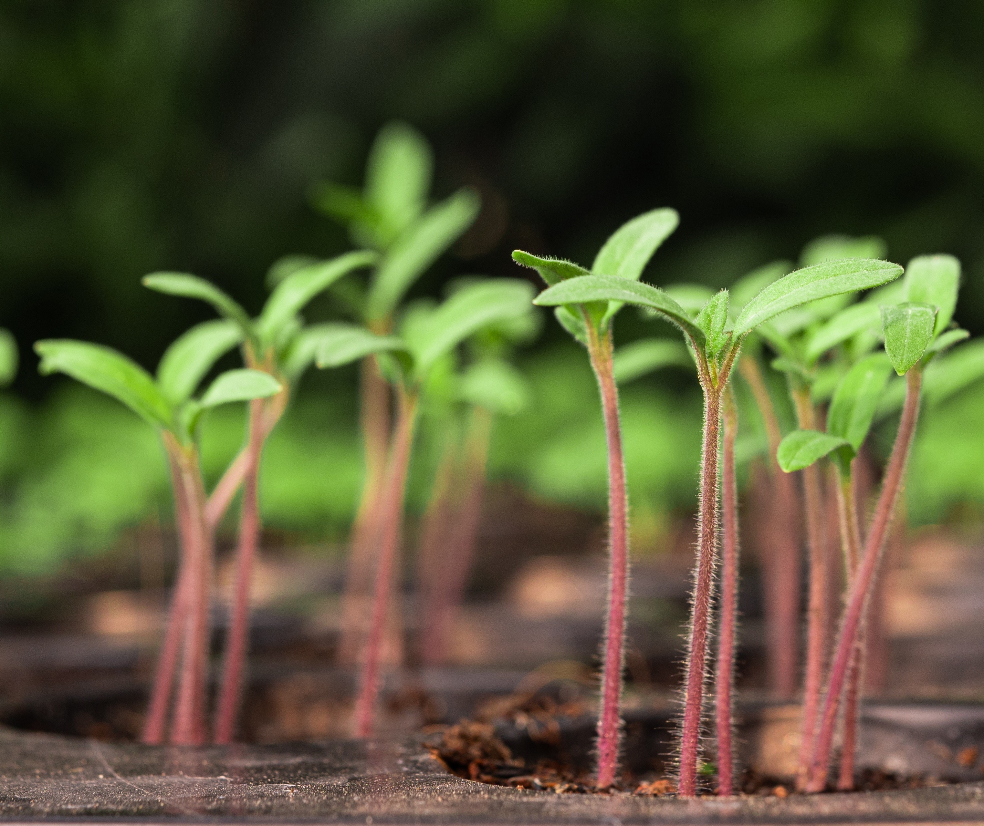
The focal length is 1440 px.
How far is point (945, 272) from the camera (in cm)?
17.4
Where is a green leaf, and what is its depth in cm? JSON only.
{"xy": [620, 293], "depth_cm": 14.2}
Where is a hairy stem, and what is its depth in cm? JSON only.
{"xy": [615, 563], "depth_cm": 16.9}
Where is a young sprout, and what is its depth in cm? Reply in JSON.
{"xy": [599, 355], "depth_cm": 16.6}
